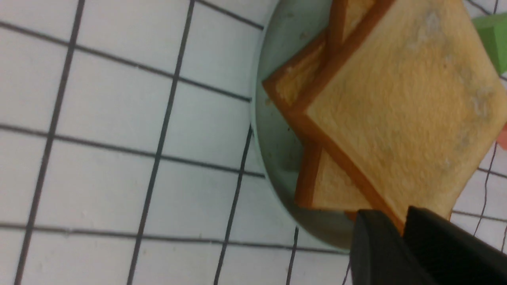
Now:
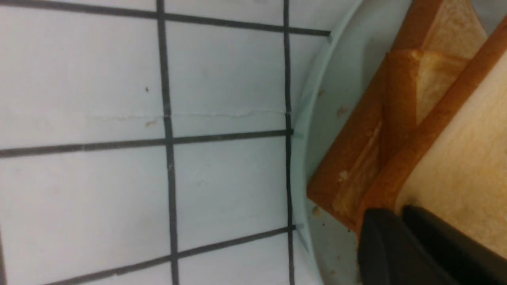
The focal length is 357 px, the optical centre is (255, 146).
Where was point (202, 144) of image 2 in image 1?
[214, 13]
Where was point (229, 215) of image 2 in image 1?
[219, 68]
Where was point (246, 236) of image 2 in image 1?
[226, 89]
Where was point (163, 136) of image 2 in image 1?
out of view
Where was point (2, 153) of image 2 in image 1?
out of view
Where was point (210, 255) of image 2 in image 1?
[200, 88]
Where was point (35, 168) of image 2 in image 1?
out of view
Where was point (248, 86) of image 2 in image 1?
out of view
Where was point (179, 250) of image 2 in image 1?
[181, 73]
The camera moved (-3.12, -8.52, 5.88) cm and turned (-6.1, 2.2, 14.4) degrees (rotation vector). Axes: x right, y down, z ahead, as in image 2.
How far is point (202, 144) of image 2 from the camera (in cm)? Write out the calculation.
Same point in image 1: (214, 13)
Lens distortion: small
Without the rotation = (214, 13) rotated by (6.1, -2.2, -14.4) degrees = (160, -16)
Parallax in y = -16 − 144 = -160 px
Pixels from centre = -16 − 146 = -162 px
Depth = (focal length × move down − pixels from centre × move ahead) ÷ parallax = (357 × (-8.52) − (-162) × 5.88) ÷ (-160) = (-3041.64 − (-952.56)) ÷ (-160) = -2089.08 ÷ (-160) = 13.1 cm
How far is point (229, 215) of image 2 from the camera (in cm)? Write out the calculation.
Same point in image 1: (219, 68)
Lens distortion: small
Without the rotation = (219, 68) rotated by (6.1, -2.2, -14.4) degrees = (180, 41)
Parallax in y = 41 − 215 = -174 px
Pixels from centre = 41 − 146 = -105 px
Depth = (focal length × move down − pixels from centre × move ahead) ÷ parallax = (357 × (-8.52) − (-105) × 5.88) ÷ (-174) = (-3041.64 − (-617.4)) ÷ (-174) = -2424.24 ÷ (-174) = 13.9 cm
